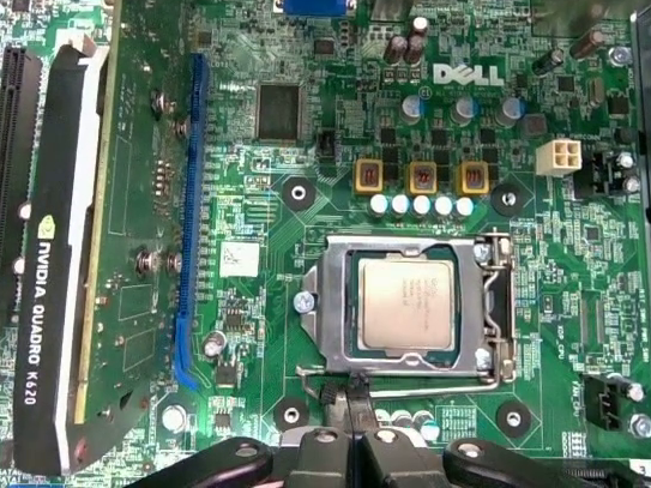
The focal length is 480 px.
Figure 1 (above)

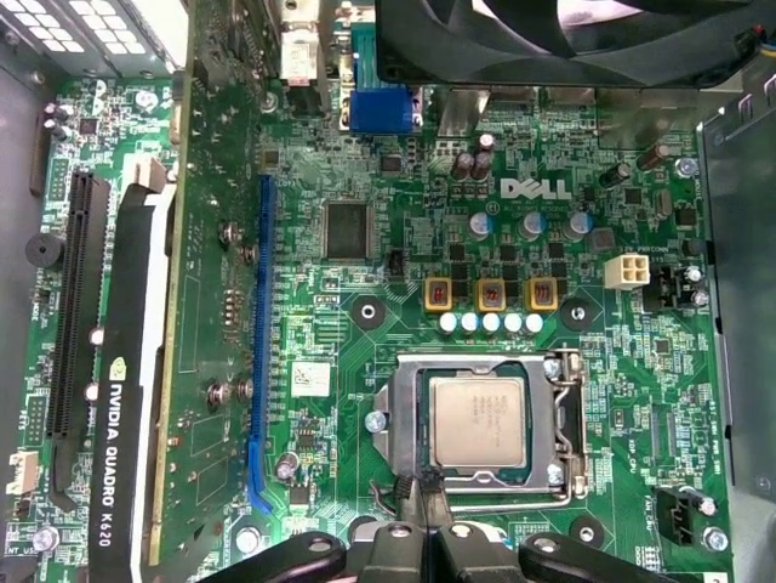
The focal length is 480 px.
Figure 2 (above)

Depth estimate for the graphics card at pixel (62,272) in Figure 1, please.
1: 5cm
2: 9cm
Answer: 2: 9cm
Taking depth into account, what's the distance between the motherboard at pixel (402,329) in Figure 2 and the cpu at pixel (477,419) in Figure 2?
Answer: 4cm
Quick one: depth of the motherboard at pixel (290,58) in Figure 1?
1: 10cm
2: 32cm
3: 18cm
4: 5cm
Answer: 3: 18cm
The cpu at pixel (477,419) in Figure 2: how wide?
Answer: 3cm
